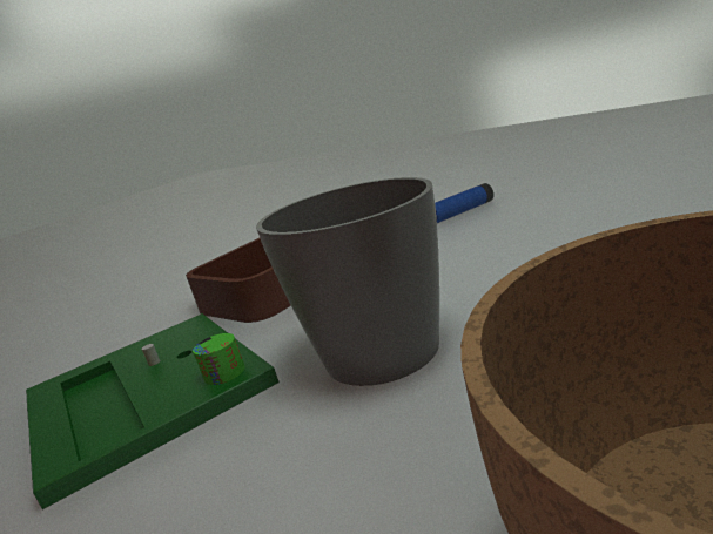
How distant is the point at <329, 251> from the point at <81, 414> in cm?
16.7 centimeters
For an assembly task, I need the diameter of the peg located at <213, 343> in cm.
2.0 centimeters
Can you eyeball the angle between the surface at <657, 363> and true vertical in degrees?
13°
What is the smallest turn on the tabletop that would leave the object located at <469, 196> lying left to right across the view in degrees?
30°
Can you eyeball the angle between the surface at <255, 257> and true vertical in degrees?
0°
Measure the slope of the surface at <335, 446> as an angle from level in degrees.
0°
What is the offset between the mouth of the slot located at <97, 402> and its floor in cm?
0.6 centimeters
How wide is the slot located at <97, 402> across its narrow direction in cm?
2.7 centimeters
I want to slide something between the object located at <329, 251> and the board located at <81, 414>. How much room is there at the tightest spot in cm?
2.2 centimeters
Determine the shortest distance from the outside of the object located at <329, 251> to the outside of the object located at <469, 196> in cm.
16.0 centimeters
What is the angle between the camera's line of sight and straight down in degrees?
71°
